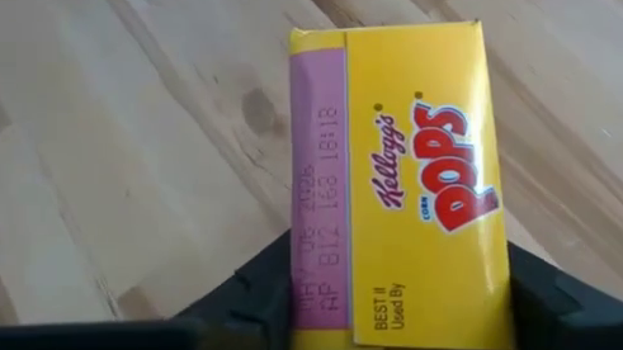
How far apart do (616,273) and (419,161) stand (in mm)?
160

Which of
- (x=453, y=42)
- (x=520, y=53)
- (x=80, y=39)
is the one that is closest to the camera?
(x=453, y=42)

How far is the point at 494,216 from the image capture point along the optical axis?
0.246 ft

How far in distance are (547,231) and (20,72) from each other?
0.314 m

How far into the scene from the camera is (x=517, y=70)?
0.687 ft

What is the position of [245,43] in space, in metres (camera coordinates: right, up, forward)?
(-0.038, 0.077, 0.244)

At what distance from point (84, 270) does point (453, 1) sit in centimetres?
24.7

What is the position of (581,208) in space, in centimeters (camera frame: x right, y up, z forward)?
(12.9, -1.6, 18.4)

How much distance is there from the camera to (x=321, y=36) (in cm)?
8.7

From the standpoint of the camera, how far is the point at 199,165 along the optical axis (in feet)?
0.745

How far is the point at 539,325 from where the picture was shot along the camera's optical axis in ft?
0.205

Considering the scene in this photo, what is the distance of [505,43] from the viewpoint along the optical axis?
21.5 cm

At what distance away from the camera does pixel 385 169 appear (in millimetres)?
77

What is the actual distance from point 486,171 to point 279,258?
0.043 m

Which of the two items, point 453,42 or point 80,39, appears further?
point 80,39

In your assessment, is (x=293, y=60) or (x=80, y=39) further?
(x=80, y=39)

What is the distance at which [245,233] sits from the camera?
0.211 meters

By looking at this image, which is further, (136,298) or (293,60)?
(136,298)

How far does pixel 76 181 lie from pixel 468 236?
227 millimetres

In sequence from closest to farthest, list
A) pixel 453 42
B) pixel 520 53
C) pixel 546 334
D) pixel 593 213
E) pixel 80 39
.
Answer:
pixel 546 334
pixel 453 42
pixel 593 213
pixel 520 53
pixel 80 39

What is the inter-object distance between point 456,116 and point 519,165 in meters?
0.139

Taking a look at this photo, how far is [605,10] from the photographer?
209mm

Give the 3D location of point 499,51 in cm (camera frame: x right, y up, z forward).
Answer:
(10.3, 6.8, 21.4)
